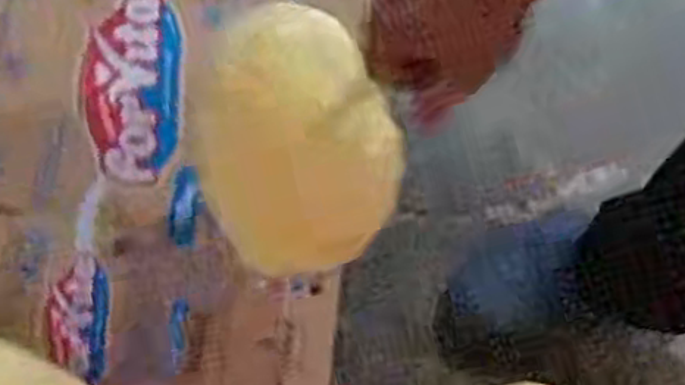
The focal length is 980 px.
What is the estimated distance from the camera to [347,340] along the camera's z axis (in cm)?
102.0

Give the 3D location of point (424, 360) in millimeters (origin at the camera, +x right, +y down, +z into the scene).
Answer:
(85, 175, 1032)

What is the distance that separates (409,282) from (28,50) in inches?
19.03

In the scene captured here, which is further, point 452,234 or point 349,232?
point 452,234

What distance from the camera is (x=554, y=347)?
1.044m

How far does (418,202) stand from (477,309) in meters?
0.129

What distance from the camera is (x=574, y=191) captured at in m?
1.077

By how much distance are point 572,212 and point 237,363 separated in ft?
1.300

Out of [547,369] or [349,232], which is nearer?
[349,232]

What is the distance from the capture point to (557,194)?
107.7 centimetres

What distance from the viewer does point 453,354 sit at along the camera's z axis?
103.6 cm

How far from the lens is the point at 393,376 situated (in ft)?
3.369

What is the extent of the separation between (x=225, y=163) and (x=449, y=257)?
324mm

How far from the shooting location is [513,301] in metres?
1.053

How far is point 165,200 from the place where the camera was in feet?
3.367

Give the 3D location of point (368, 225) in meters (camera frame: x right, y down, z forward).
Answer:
(0.022, 0.028, 0.842)

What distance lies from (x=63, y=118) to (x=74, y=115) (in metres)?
0.012

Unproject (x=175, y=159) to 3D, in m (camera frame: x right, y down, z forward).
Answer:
(-0.179, -0.036, 1.040)

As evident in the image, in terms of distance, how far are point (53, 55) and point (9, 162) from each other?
129 mm

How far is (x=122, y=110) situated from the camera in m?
1.045

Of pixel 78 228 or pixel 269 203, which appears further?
pixel 78 228
